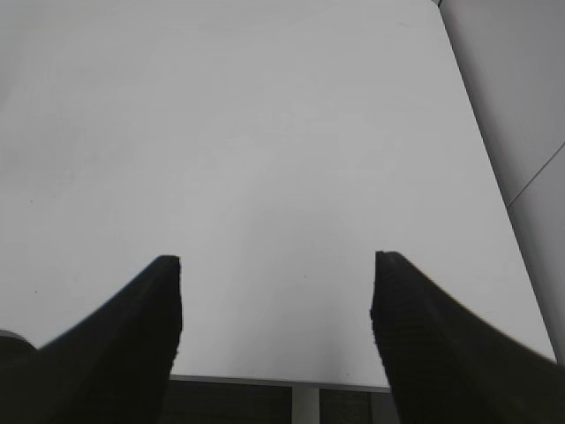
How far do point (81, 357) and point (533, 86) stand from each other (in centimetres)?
52.2

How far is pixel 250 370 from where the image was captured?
0.332 metres

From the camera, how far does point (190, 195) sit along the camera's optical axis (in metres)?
0.418

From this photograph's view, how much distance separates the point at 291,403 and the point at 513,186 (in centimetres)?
77.6

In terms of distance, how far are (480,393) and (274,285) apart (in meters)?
0.317

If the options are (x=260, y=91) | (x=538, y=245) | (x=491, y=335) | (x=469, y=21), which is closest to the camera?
(x=491, y=335)

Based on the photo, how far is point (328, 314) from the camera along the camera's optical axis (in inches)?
14.32

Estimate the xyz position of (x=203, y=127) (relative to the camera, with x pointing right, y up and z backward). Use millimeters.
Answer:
(-88, 75, -472)

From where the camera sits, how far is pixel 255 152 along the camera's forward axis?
459 mm

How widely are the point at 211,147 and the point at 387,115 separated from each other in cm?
21.3

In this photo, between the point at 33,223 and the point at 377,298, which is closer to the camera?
the point at 377,298

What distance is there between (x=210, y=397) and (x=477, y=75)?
36.20 inches

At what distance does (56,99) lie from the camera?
472mm

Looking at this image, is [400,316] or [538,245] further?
[538,245]

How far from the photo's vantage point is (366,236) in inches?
16.24

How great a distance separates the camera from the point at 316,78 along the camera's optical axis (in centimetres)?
54.1

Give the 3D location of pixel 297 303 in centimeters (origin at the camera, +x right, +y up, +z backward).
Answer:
(1.1, -9.1, -36.6)

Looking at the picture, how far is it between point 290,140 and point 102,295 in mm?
241

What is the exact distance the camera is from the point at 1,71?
488 mm

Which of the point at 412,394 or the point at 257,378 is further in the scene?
the point at 257,378

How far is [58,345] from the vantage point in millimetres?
76

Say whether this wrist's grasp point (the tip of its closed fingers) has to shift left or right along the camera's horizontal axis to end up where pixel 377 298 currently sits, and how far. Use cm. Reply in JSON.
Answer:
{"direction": "right", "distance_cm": 2.6}

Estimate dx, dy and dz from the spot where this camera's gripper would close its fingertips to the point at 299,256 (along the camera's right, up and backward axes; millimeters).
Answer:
(15, -29, -271)

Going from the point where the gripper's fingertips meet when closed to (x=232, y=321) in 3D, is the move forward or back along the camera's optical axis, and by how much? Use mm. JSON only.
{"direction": "forward", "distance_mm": 231}

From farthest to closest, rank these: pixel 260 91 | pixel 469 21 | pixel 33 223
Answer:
pixel 469 21
pixel 260 91
pixel 33 223

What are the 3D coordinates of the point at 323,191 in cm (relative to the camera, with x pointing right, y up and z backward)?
(4.0, 0.5, -43.8)

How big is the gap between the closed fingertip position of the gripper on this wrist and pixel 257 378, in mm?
238
